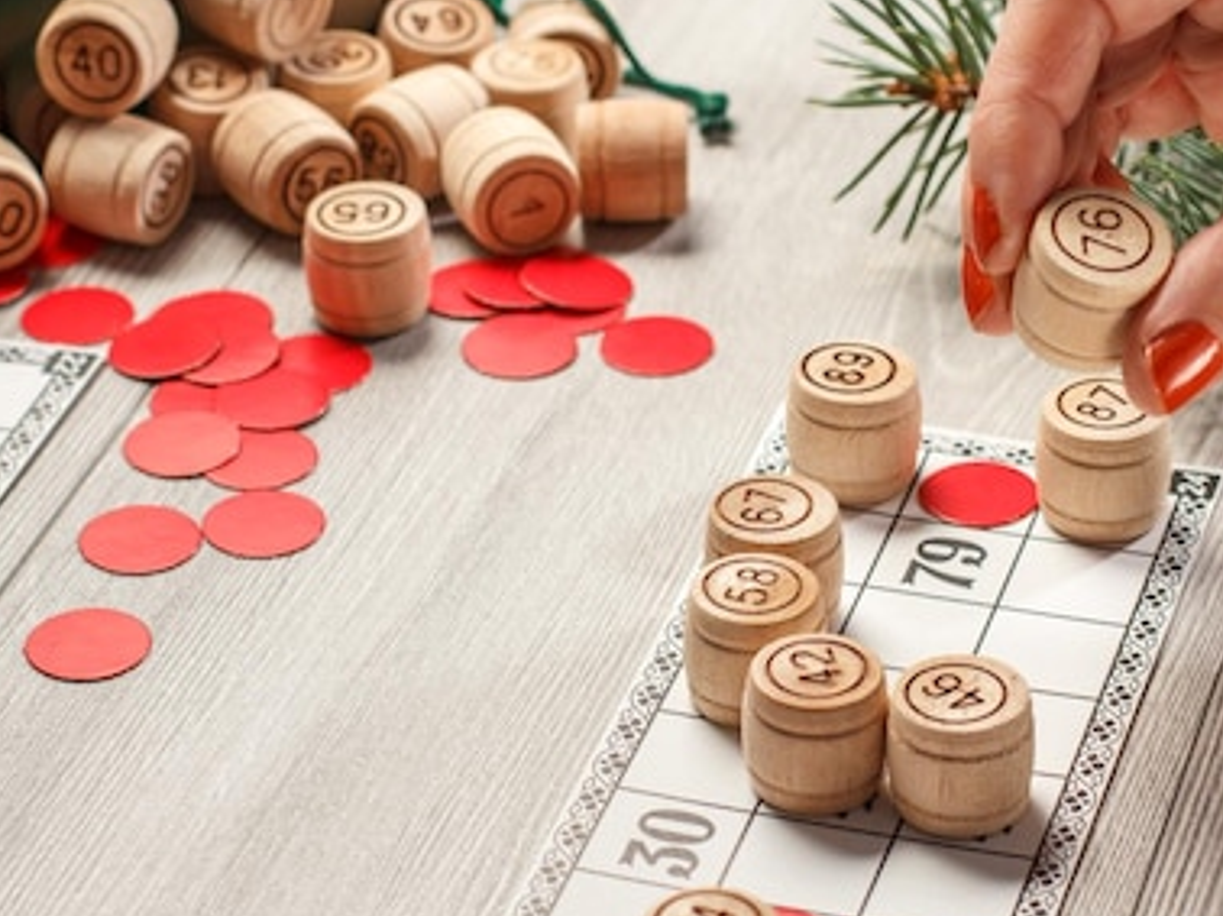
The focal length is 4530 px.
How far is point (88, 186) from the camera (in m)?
0.726
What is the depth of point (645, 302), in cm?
71.9
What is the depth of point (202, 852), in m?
0.599
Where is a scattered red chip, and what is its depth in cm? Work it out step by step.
Location: (978, 493)
Endpoints: (920, 493), (1036, 493)
Span in the image = 1036 - 920 = 116 px
Real span ≈ 1.7 cm
Distance from the camera = focal length * real span / span in the image = 4530 * 1.7 / 116 = 66.4 cm
